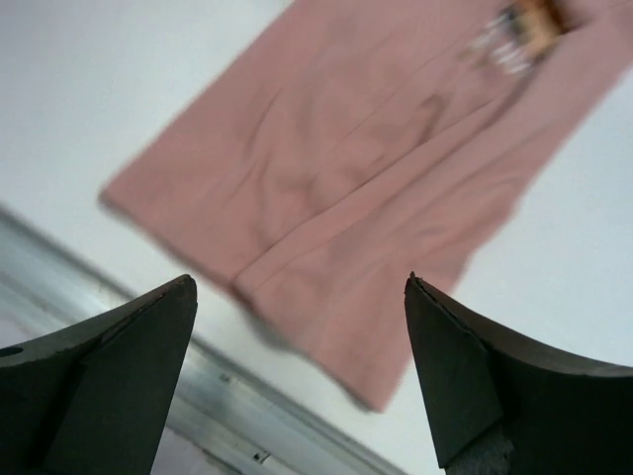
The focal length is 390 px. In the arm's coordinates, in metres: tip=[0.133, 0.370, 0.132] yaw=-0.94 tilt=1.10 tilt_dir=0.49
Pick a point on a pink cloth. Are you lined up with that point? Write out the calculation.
Pink cloth: at (350, 158)
Going straight down, the gripper lands at: (267, 297)
Error right in the picture ≈ 0.060 m
Error up in the picture ≈ 0.103 m
Picture right, in the arm's axes = (cos(yaw), sin(yaw)) = (cos(-0.94), sin(-0.94)) = (0.590, -0.808)
Picture up, in the arm's axes = (-sin(yaw), cos(yaw)) = (0.808, 0.590)
Move = error right × picture right + error up × picture up = 0.060 × (0.590, -0.808) + 0.103 × (0.808, 0.590) = (0.119, 0.012) m
Goal = tip + move = (0.133, 0.370) + (0.119, 0.012) = (0.252, 0.382) m
Distance to move = √(0.119² + 0.012²) = 0.120 m
Lined up (within 0.02 m)? 0.120 ≥ 0.02, so no
